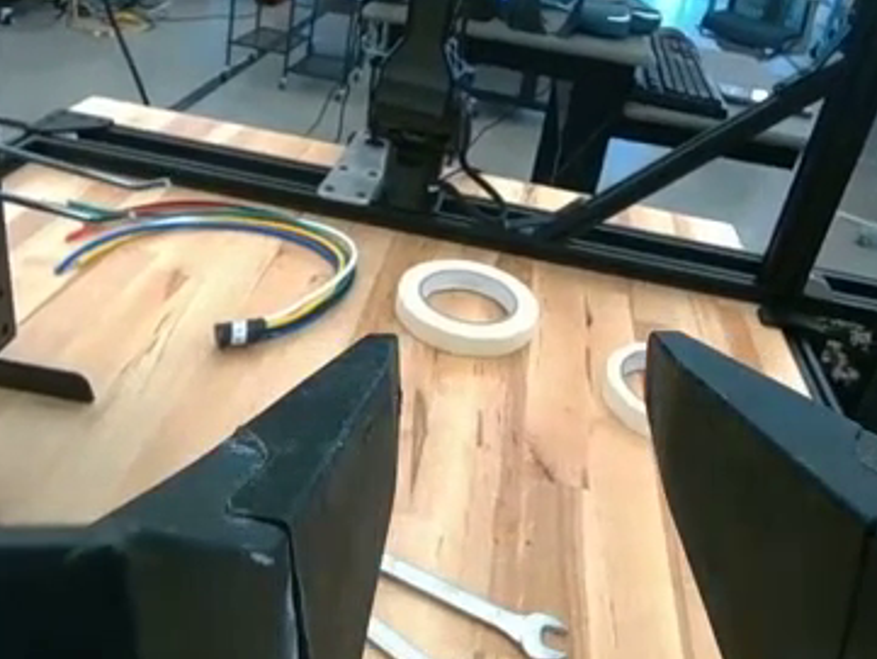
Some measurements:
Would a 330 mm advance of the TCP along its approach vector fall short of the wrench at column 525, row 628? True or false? false
